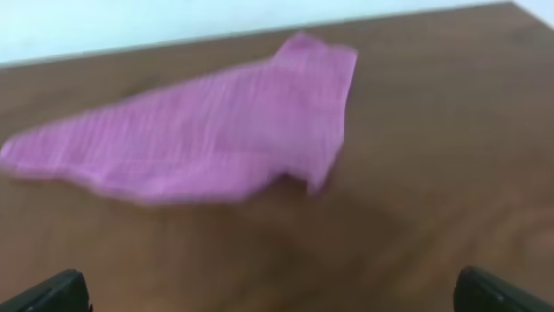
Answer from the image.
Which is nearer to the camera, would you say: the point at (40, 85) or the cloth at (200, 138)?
The cloth at (200, 138)
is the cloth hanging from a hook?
no, the cloth is lying on a flat brown surface.
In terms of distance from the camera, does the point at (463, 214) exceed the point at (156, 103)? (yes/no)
No
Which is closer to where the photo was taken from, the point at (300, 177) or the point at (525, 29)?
The point at (300, 177)
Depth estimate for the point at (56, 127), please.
About 0.334 metres
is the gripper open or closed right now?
it's open
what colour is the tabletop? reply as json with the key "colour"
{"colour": "brown"}
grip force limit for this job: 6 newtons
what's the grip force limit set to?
6 newtons
